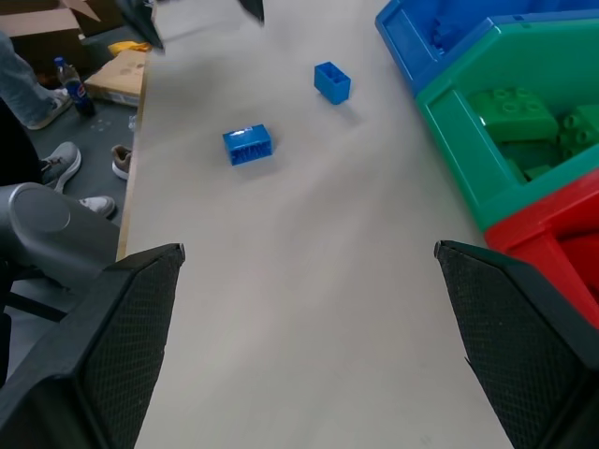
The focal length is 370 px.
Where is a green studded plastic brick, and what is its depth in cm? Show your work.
Location: (515, 116)
Endpoints: (512, 89), (515, 140)
Size in the image = √((515 - 512)² + (140 - 89)²) = 51 px
True size ≈ 3.6 cm
Distance from the camera = focal length × true size / size in the image = 370 × 3.6 / 51 = 26.1 cm
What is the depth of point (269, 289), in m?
0.22
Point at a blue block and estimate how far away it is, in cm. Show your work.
Location: (331, 81)
Endpoints: (316, 66), (347, 97)
Size in the image = √((347 - 316)² + (97 - 66)²) = 44 px
True size ≈ 3.7 cm
Distance from the camera = focal length × true size / size in the image = 370 × 3.7 / 44 = 31.1 cm
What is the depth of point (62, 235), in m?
0.41
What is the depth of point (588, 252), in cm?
18.5
